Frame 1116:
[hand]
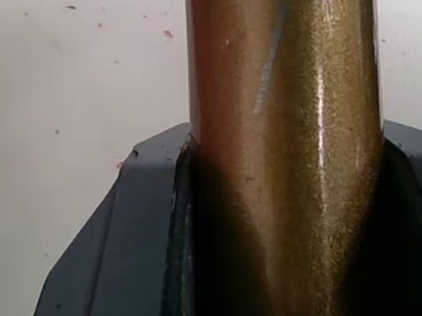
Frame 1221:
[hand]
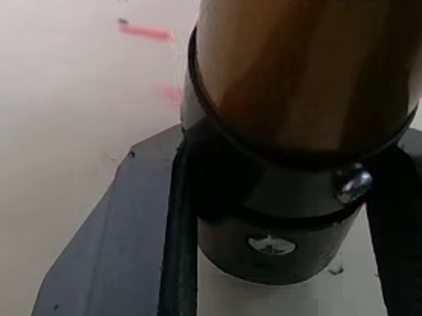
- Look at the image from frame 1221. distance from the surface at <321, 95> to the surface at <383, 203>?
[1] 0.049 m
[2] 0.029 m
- [2]
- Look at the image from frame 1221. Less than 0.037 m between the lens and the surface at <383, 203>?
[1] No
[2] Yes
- [1]
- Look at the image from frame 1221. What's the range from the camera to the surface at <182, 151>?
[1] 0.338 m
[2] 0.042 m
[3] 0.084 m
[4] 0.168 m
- [3]
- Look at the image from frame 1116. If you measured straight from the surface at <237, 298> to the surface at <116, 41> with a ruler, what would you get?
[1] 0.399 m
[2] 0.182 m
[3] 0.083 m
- [2]
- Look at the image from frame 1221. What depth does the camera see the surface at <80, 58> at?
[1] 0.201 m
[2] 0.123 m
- [2]
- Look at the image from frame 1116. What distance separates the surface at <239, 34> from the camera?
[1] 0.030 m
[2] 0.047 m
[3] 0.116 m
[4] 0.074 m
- [4]
